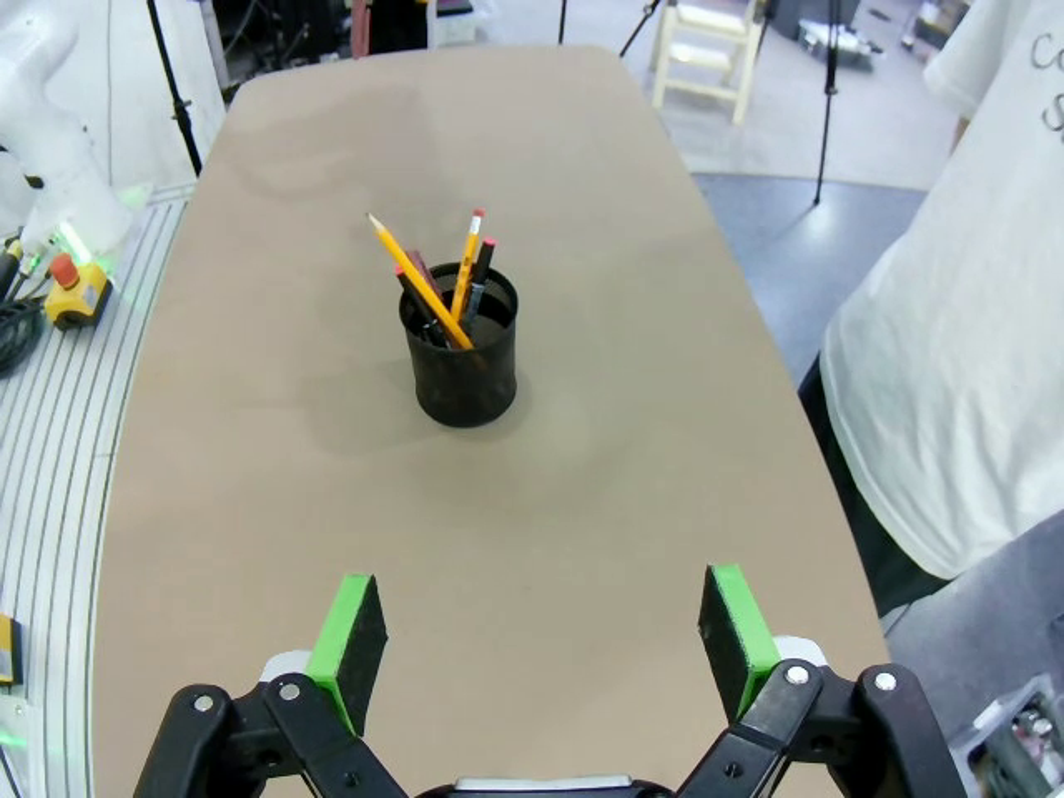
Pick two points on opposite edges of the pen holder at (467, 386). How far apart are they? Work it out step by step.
True size ~ 7.4 cm
Opposite edges: (413, 362), (513, 341)
Size in pixels = sqrt((513 - 413)**2 + (362 - 341)**2) = 102 px
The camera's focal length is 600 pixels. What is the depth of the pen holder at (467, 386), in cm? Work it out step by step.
Depth = focal length * true size / size in pixels = 600 * 7.4 / 102 = 43.5 cm
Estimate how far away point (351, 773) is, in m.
0.079
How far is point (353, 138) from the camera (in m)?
0.685
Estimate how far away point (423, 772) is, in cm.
33.6
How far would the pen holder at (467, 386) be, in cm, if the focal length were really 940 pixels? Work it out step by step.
Depth = focal length * true size / size in pixels = 940 * 7.4 / 102 = 68.2 cm
